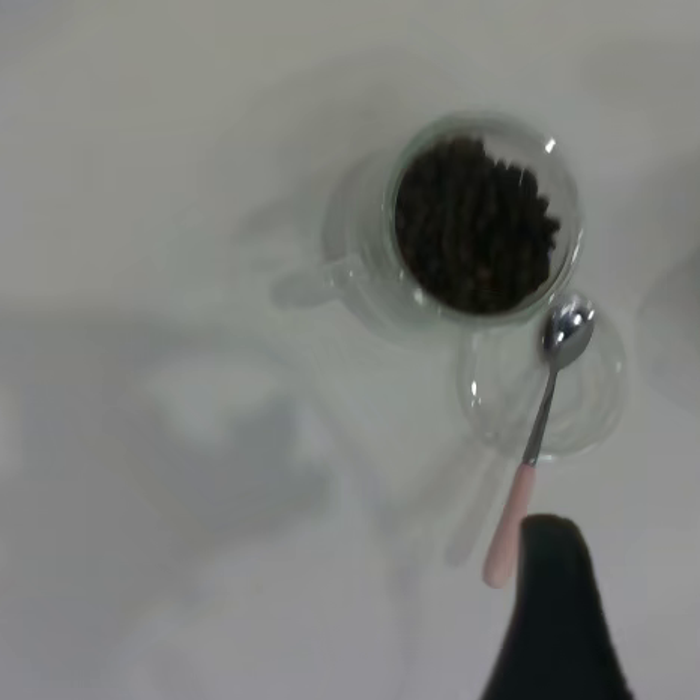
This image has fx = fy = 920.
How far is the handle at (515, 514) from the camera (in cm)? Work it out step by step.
True size ≈ 6.3 cm
Endpoints: (492, 587), (532, 466)
Apparent size = √((532 − 492)² + (587 − 466)²) = 127 px
Distance = focal length × true size ÷ apparent size = 920 × 6.3 ÷ 127 = 45.6 cm
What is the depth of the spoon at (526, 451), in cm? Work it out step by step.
True size ≈ 15.2 cm
Endpoints: (483, 579), (579, 294)
Apparent size = √((579 − 483)² + (579 − 294)²) = 301 px
Distance = focal length × true size ÷ apparent size = 920 × 15.2 ÷ 301 = 46.5 cm
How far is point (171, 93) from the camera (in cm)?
42.4
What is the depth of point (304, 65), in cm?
44.0
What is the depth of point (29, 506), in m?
0.404
